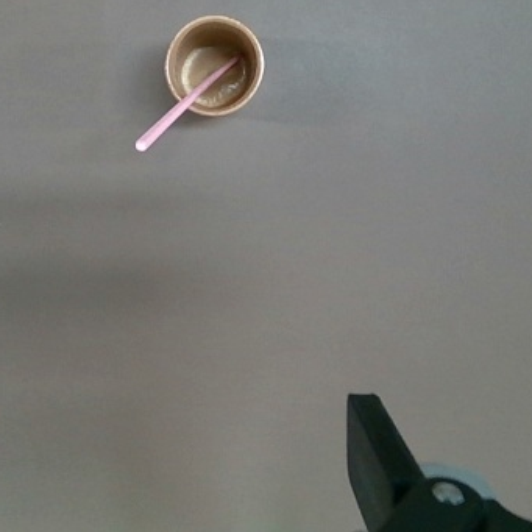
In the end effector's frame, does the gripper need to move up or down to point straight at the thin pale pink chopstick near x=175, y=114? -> It's up.
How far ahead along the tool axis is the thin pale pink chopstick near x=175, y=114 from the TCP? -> 0.337 m from the fingertips.
